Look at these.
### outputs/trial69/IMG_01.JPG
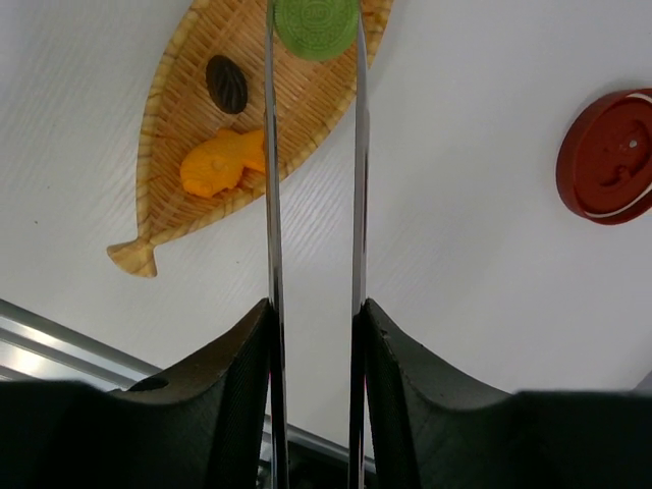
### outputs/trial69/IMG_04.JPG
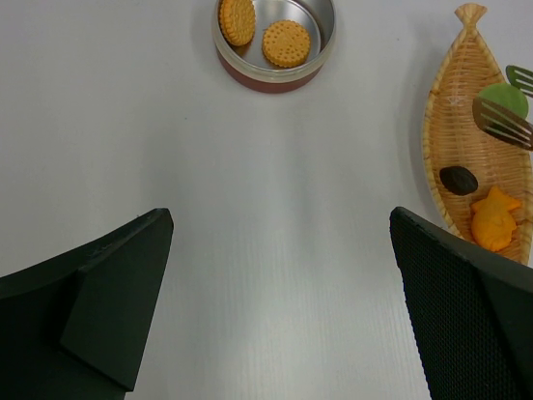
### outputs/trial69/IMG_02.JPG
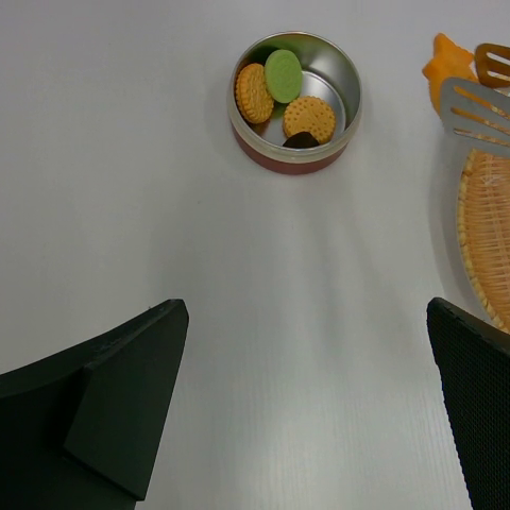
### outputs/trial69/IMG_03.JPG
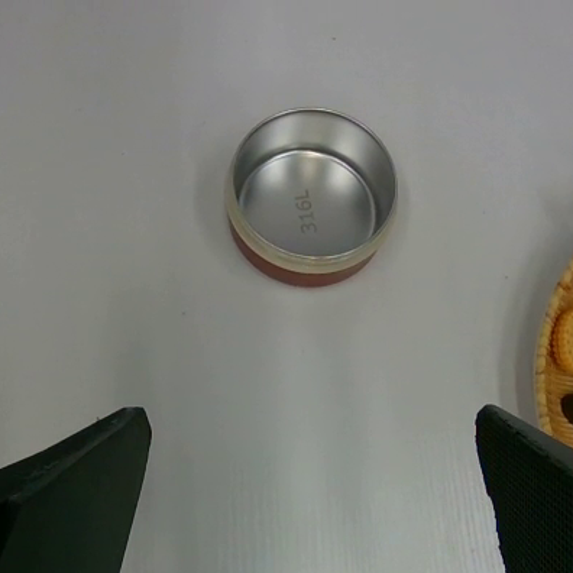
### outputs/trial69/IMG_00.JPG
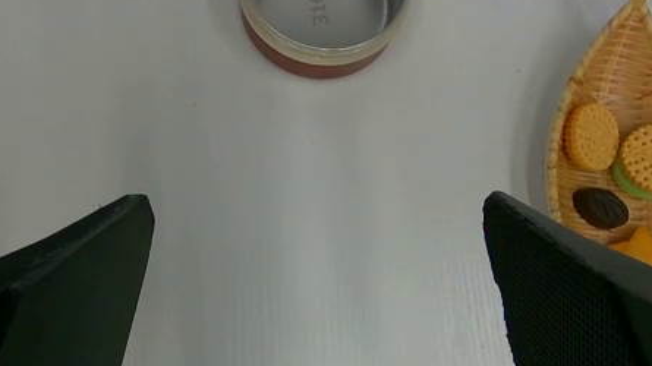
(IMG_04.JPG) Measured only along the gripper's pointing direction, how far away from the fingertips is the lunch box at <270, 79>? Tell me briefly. About 20.1 centimetres, forward only.
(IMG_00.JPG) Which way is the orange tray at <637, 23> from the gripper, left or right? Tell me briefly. I'm going with right.
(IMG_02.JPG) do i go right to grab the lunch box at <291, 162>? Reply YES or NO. NO
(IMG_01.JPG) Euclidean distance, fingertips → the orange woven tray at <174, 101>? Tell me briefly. It's 17.0 centimetres.
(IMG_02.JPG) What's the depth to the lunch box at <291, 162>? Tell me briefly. Estimated at 35.6 centimetres.
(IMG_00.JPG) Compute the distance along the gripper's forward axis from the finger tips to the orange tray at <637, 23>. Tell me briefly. The orange tray at <637, 23> is 23.2 centimetres ahead.
